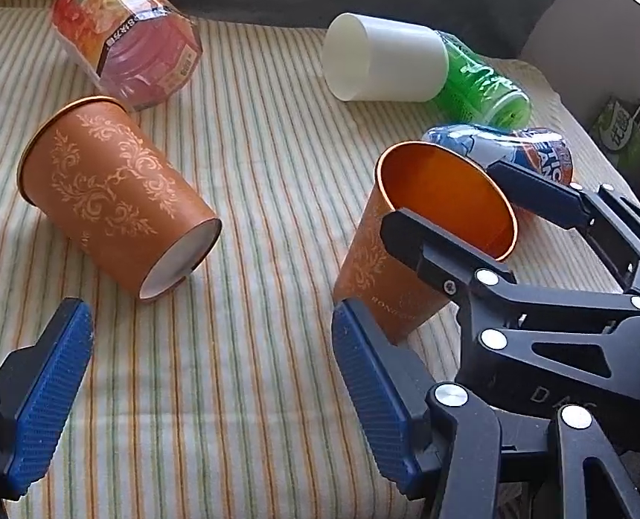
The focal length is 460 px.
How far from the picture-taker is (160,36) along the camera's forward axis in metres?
0.252

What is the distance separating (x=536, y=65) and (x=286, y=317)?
0.629 meters

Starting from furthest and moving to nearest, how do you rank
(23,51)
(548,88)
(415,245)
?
(548,88), (23,51), (415,245)

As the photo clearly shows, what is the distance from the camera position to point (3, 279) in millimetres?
187

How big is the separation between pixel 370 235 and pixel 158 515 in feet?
0.484

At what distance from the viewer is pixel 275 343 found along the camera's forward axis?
8.72 inches

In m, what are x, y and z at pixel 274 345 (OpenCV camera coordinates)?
(-0.021, 0.042, 0.221)

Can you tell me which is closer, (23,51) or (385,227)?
(385,227)

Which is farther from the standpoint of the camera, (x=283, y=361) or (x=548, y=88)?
(x=548, y=88)

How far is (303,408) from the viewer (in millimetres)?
207

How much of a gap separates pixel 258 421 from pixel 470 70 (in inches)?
13.17

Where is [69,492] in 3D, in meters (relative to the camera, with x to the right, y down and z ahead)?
(-0.093, 0.100, 0.149)

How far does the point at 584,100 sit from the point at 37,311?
879mm

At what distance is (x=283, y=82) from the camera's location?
361 millimetres

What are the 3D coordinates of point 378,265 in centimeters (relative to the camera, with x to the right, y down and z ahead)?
(2.6, 0.3, 19.9)

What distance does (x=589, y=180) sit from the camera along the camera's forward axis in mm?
429

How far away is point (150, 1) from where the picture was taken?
0.805 ft

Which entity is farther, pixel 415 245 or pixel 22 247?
pixel 22 247

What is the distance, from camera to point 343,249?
27.1 cm

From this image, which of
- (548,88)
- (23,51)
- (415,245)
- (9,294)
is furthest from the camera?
(548,88)

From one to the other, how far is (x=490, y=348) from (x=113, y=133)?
0.569ft

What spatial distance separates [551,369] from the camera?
0.106 m

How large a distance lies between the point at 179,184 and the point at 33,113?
6.44 inches
